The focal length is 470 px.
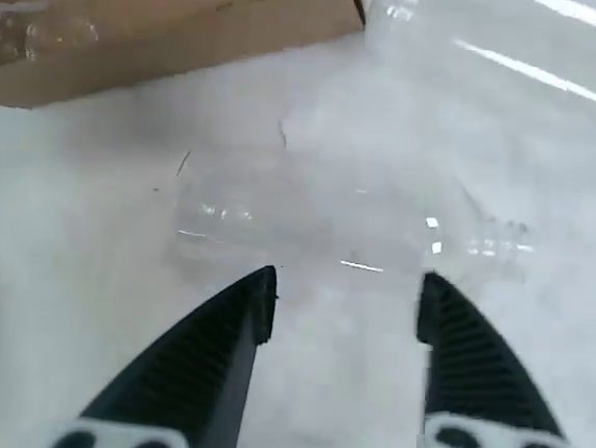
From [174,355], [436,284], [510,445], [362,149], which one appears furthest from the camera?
[362,149]

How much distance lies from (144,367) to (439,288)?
0.262 feet

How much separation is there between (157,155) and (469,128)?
12.7 centimetres

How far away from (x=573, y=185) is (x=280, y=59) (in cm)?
11.8

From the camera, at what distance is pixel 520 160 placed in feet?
0.547

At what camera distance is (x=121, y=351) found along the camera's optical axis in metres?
0.209

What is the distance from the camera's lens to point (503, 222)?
168 millimetres

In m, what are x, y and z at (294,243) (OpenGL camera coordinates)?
(-0.001, -0.008, -0.188)

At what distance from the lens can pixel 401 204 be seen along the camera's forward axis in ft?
0.583

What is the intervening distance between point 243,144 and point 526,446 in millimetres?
149

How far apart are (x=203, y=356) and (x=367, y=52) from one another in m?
0.132

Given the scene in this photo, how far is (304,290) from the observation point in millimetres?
188

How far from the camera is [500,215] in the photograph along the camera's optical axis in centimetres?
16.9

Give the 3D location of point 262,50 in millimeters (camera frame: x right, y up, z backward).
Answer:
(-14, 67, -184)

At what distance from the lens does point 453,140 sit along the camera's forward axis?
17.2 centimetres

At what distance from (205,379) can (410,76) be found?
134mm

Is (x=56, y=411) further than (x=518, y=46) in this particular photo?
Yes

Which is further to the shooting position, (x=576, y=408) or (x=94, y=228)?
(x=94, y=228)

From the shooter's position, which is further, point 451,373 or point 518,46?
point 518,46

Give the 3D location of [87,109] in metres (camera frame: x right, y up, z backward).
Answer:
(-0.093, 0.051, -0.212)

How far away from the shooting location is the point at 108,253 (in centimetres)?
21.1

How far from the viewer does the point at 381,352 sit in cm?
18.1

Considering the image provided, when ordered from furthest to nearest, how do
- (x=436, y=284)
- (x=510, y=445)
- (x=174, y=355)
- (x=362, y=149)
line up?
1. (x=362, y=149)
2. (x=436, y=284)
3. (x=174, y=355)
4. (x=510, y=445)
